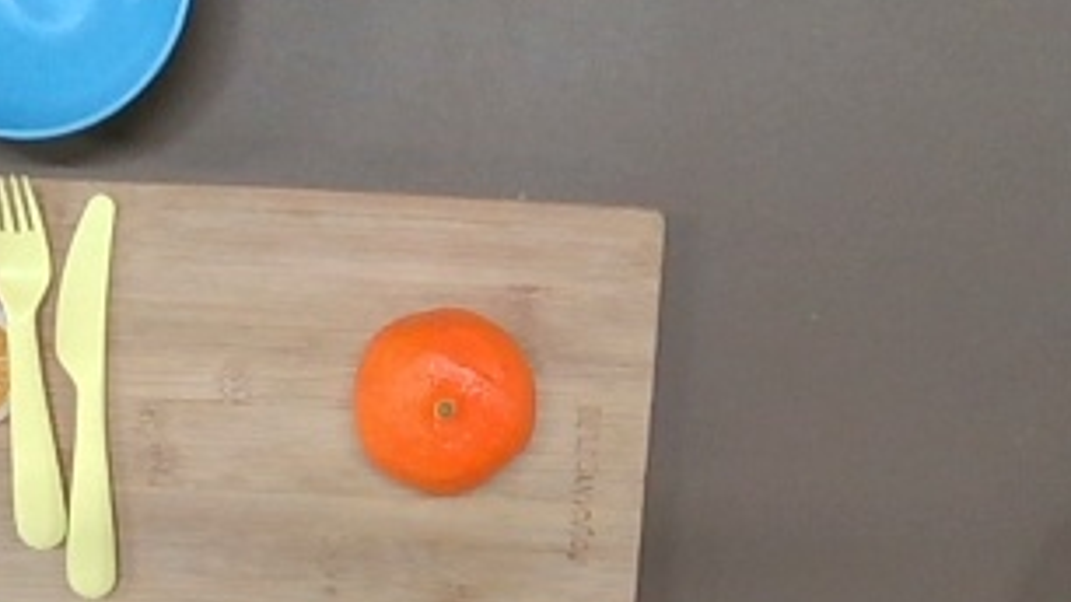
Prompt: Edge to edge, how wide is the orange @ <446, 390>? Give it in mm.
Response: 70 mm.

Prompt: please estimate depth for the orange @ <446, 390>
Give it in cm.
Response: 52.6 cm.

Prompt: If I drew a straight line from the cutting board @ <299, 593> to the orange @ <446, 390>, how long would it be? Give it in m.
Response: 0.133 m.

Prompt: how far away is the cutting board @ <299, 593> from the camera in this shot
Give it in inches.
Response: 23.8 in.

